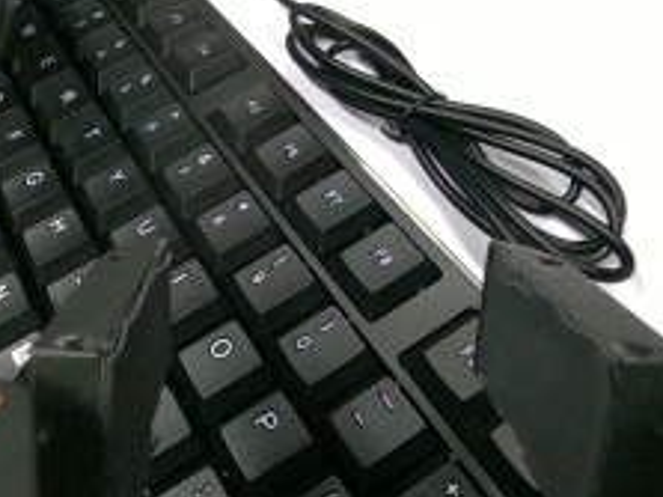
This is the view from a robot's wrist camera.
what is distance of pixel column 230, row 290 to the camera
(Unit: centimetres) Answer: 14.4
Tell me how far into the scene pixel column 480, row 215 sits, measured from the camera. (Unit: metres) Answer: 0.170
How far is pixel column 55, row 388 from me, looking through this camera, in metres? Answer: 0.062
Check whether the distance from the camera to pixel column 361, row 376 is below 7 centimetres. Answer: No
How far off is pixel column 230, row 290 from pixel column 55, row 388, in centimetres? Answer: 8.2
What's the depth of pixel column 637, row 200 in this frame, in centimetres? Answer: 17.3
